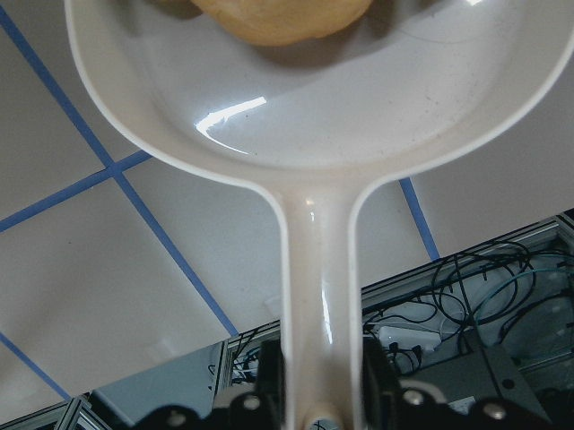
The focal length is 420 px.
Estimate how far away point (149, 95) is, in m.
0.209
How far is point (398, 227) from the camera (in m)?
0.440
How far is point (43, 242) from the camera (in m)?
0.442
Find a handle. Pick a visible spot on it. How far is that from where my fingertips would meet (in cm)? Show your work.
Where the fingertips would meet: at (319, 365), depth ≈ 16.0 cm
Handle: at (321, 335), depth ≈ 14.8 cm
Forward = object depth - fingertip depth = 14.8 - 16.0 = -1.2 cm
Right of the fingertips ≈ 0.0 cm
Down from the fingertips ≈ -1.5 cm
Distance = √(forward² + right² + down²) = √((-1.2)² + 0.0² + (-1.5)²) = 1.9 cm
